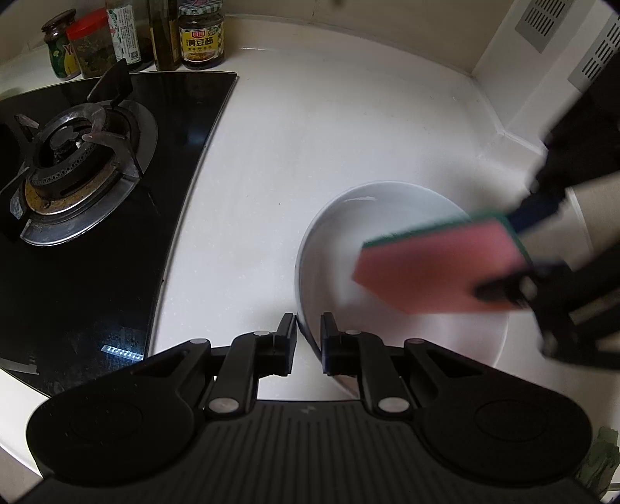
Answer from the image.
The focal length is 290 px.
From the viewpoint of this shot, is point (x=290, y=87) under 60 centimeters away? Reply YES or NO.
YES
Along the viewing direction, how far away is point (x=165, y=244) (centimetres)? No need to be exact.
22 centimeters
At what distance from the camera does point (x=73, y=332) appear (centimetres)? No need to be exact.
17 centimeters
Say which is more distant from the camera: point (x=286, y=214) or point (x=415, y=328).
point (x=286, y=214)
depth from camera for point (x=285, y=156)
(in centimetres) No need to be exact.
28 centimeters
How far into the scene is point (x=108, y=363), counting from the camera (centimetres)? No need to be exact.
17 centimeters
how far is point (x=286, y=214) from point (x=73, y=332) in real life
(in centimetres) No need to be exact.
21 centimeters
